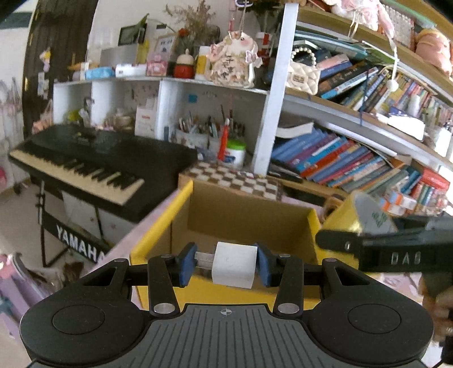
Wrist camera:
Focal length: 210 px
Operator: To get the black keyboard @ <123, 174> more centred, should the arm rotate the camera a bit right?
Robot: No.
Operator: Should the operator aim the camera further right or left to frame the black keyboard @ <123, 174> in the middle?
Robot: Left.
